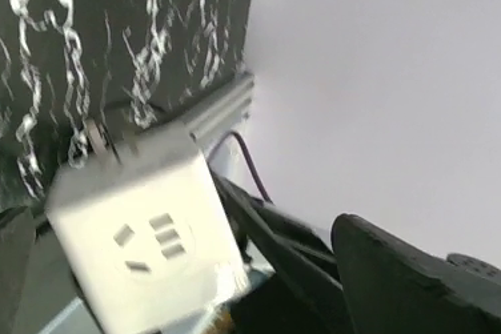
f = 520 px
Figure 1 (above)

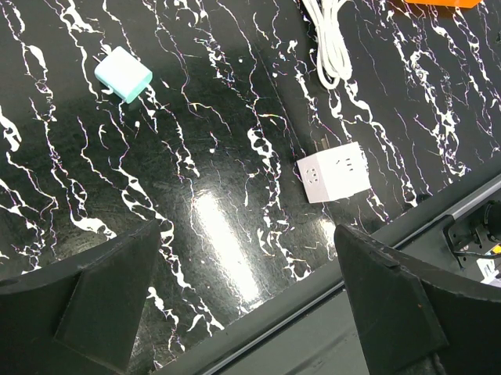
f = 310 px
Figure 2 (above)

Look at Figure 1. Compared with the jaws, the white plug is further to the left in the image.
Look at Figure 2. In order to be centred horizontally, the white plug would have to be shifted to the left.
